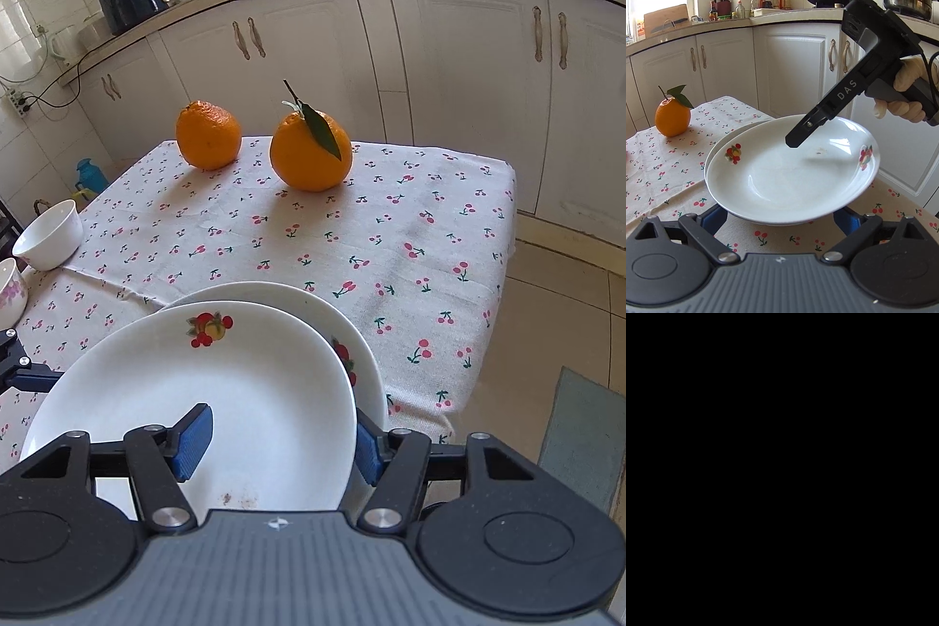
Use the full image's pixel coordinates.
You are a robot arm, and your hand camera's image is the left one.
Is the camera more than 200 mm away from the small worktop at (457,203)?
Yep.

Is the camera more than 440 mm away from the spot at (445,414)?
Nope.

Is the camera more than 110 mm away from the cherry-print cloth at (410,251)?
Yep.

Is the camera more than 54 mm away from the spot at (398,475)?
Yep.

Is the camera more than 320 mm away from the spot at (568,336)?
Yep.

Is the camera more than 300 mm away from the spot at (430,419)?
Nope.

